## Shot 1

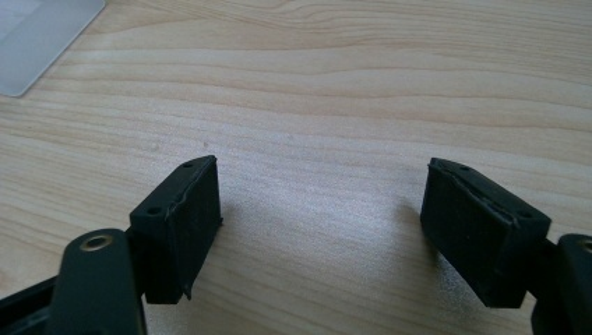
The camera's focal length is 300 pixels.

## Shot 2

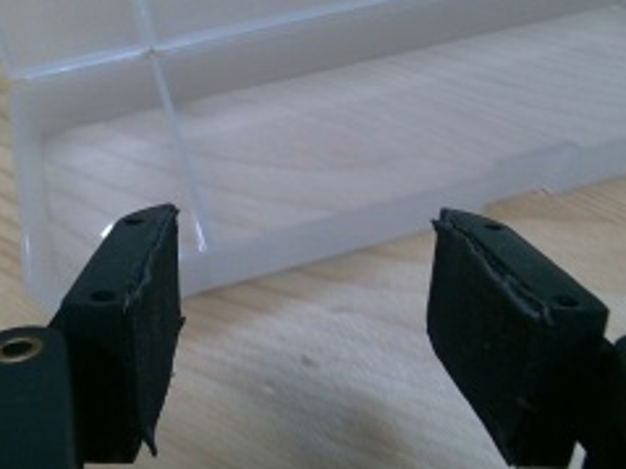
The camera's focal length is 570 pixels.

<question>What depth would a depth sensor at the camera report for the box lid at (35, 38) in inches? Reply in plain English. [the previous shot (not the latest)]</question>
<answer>The z-distance from the camera to the box lid at (35, 38) is 5.8 in.</answer>
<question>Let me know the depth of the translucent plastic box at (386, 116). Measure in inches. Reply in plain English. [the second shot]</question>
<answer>The camera sees the translucent plastic box at (386, 116) at a depth of 7.1 in.</answer>
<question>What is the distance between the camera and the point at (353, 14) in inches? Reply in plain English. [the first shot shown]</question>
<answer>The point at (353, 14) sits 6.2 in from the camera.</answer>
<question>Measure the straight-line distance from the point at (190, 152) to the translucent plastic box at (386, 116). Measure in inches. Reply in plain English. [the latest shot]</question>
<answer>Going straight from the point at (190, 152) to the translucent plastic box at (386, 116) covers 2.4 in.</answer>
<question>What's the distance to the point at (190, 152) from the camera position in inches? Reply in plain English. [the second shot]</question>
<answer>The distance from the camera to the point at (190, 152) comes out to 6.6 in.</answer>
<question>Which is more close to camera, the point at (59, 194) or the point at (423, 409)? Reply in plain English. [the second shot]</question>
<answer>Of the two, the point at (59, 194) and the point at (423, 409), the one nearest the camera is the point at (423, 409).</answer>
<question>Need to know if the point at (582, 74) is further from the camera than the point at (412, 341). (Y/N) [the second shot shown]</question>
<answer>Y</answer>
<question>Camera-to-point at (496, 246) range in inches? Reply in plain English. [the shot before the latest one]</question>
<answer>The scene depth at the point at (496, 246) is 2.5 in.</answer>
